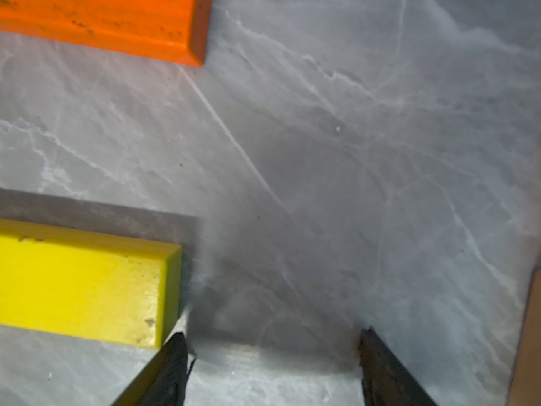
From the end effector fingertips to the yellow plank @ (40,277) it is 8cm.
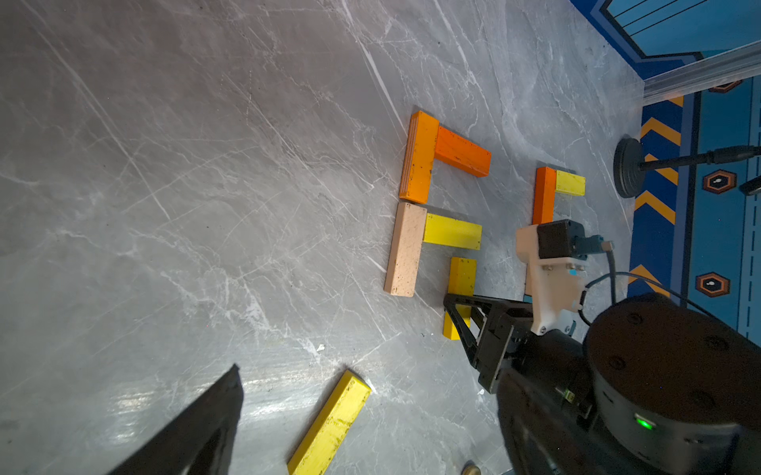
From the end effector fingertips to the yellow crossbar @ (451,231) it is 23cm.
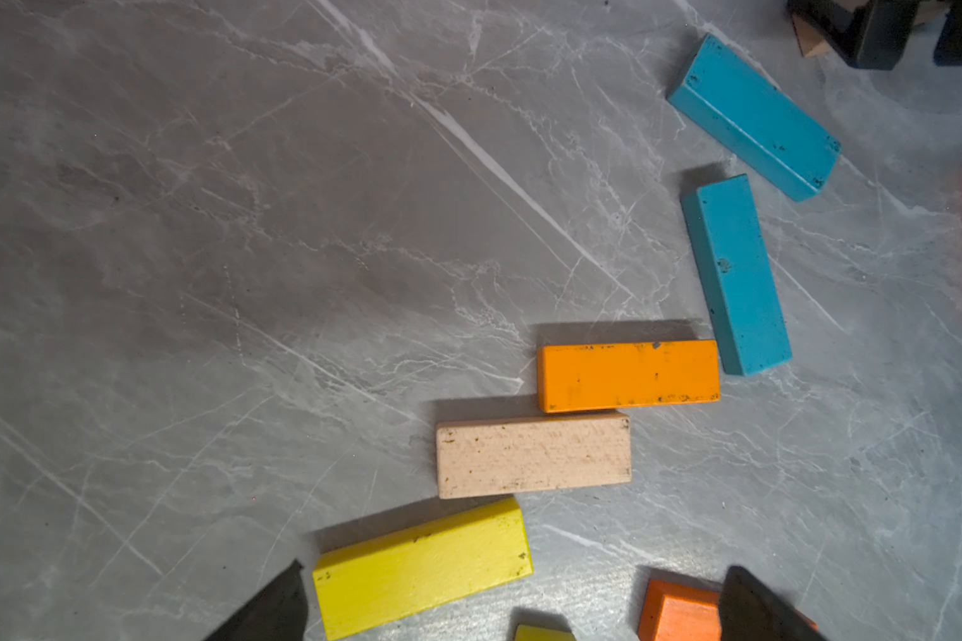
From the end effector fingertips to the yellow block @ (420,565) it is 10cm.
